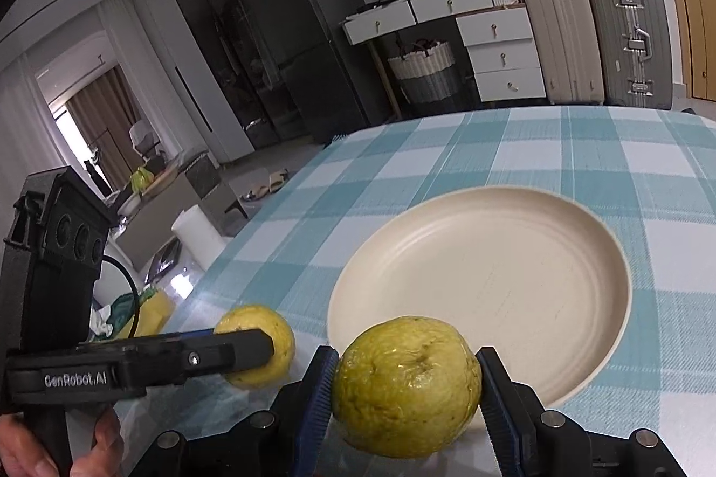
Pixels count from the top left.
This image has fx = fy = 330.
How much is the width of the yellow fruit @ (406, 382)?
Answer:
about 4.6 centimetres
Which one is deeper in the image, the plate @ (529, 275) or the yellow fruit @ (406, 382)?
Answer:
the plate
